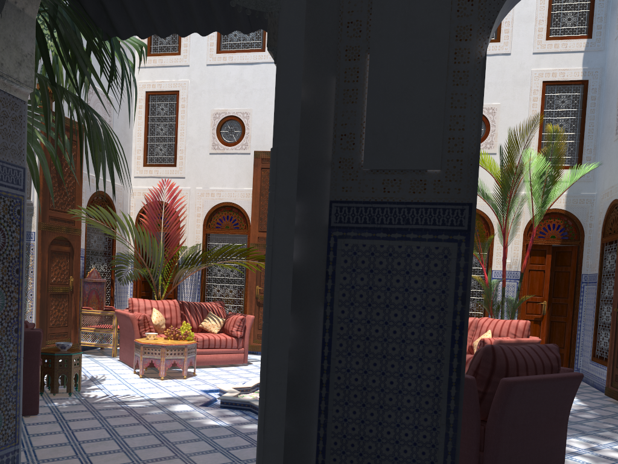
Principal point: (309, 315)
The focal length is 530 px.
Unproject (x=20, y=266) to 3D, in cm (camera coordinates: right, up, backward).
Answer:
(-113, 19, -207)

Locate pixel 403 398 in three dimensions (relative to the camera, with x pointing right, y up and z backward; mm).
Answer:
(322, -282, -1800)

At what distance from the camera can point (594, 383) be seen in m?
5.50

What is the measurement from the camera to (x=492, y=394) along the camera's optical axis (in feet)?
7.82

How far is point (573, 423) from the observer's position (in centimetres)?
387

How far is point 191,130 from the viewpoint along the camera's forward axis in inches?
268

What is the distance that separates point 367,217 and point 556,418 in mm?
1496

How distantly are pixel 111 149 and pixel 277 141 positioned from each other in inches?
60.4

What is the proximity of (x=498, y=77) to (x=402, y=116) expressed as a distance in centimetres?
508

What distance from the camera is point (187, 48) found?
266 inches

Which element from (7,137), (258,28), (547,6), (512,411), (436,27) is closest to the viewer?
(436,27)

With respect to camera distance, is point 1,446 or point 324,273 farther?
point 1,446

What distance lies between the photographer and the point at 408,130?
175 centimetres

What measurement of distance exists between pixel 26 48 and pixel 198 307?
13.2 ft

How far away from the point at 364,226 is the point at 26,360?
2423mm

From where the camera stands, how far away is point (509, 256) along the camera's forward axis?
607cm

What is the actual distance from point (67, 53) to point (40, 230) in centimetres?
338

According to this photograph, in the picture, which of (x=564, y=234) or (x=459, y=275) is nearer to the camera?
(x=459, y=275)

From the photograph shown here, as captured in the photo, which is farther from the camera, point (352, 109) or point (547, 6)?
point (547, 6)

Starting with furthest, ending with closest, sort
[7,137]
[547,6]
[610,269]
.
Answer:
[547,6] → [610,269] → [7,137]

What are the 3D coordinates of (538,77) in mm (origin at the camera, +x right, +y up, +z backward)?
(2573, 2670, -5923)

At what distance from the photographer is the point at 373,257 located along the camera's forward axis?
5.90 ft

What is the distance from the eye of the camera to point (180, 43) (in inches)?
267
